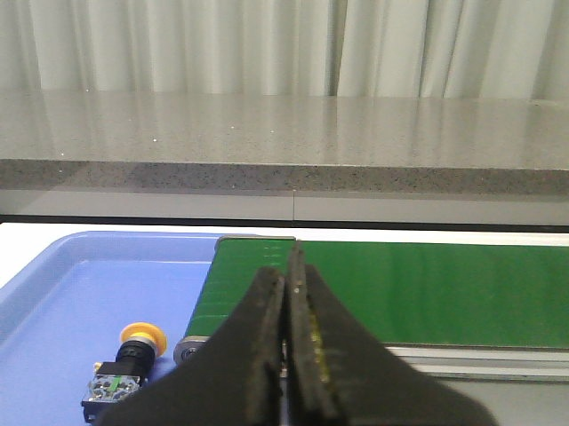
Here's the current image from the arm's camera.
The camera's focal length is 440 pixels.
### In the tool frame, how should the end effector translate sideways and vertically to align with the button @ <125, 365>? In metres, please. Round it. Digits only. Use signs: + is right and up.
(-0.12, -0.16)

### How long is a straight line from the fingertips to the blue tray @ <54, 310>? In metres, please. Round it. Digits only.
0.39

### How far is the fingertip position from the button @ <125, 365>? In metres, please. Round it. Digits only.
0.27

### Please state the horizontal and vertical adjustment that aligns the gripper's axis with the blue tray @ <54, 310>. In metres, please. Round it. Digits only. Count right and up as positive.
(-0.22, -0.18)

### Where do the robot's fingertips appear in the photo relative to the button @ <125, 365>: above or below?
above

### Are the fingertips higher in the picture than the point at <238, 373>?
yes

